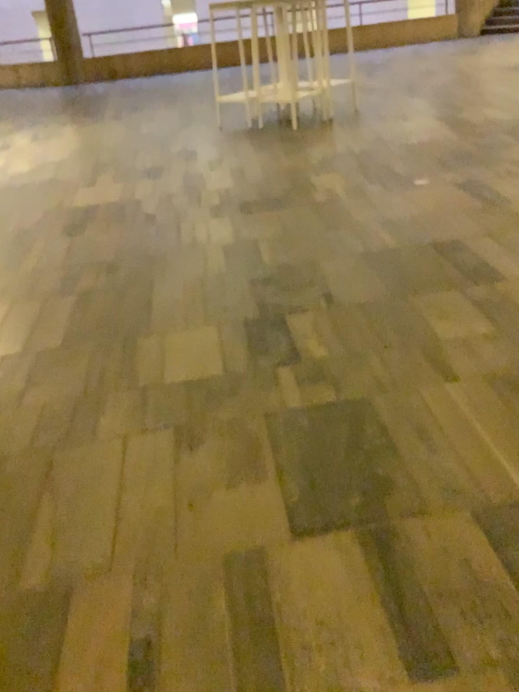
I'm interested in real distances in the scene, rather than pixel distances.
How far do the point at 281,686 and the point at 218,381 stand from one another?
4.20ft

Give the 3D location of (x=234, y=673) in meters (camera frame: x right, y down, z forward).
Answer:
(-0.05, 0.64, 1.41)

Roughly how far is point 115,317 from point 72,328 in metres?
0.19

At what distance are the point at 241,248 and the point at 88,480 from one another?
6.63ft

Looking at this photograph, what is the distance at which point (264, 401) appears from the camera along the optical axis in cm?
236

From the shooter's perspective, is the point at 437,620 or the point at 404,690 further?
the point at 437,620

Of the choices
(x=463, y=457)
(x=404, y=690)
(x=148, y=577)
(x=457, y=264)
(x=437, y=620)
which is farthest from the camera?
(x=457, y=264)

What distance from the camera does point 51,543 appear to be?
1.83m

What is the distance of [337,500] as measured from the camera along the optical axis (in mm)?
1844

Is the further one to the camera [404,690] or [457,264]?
[457,264]

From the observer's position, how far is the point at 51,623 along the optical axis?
159cm

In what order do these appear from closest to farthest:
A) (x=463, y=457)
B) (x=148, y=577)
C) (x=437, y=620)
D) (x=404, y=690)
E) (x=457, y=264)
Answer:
(x=404, y=690) < (x=437, y=620) < (x=148, y=577) < (x=463, y=457) < (x=457, y=264)

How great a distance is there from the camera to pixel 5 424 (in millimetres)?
2401

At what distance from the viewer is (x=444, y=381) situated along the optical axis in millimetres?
2325

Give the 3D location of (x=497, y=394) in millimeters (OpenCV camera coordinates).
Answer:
(743, 151, 2211)

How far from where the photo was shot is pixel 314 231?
13.0 ft

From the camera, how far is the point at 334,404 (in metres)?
2.28

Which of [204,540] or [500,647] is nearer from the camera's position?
[500,647]

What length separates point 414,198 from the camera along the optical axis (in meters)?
4.32

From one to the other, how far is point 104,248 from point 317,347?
184 centimetres

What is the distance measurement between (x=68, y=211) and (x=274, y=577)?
12.4 ft

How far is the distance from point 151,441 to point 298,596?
81 cm

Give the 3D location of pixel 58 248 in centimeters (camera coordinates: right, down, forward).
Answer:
(-115, -56, 412)
